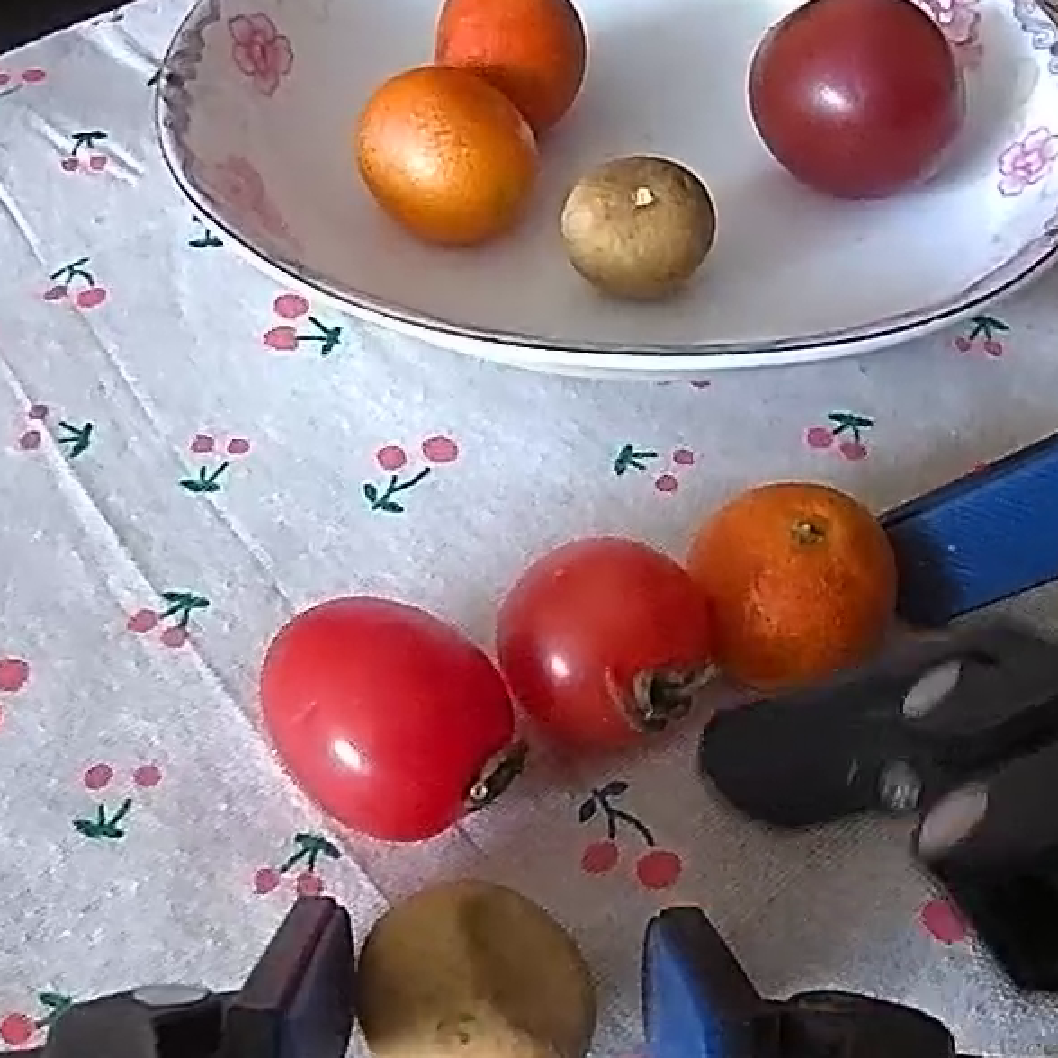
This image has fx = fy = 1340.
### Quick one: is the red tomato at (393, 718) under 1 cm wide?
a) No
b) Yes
a

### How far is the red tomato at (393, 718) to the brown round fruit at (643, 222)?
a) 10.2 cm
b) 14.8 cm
a

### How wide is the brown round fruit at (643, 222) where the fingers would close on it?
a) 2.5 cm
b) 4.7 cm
a

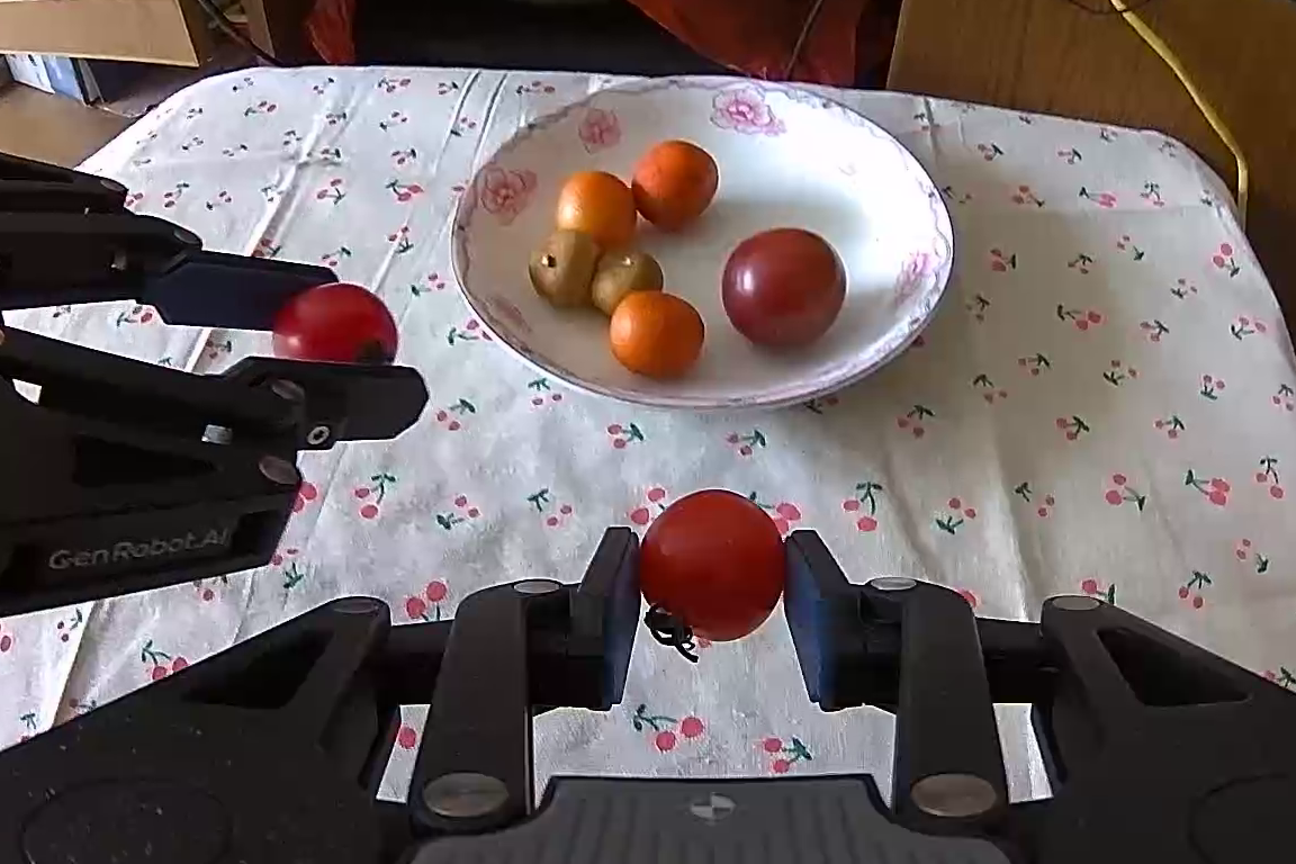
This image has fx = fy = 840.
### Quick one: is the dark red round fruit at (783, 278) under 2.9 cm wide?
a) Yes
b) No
b

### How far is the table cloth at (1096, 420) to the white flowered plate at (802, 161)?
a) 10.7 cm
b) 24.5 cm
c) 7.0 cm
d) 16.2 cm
d

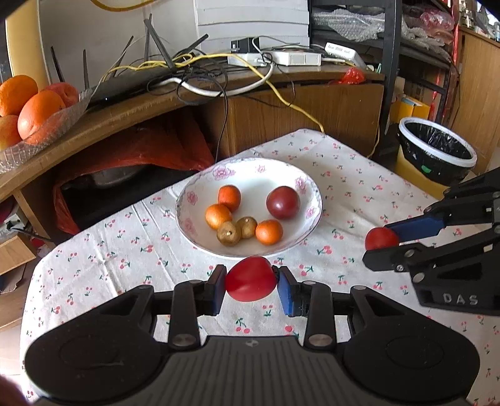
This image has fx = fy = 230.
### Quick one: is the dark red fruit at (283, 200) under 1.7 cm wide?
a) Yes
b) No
b

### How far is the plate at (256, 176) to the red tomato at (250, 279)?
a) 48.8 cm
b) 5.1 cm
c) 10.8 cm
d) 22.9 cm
d

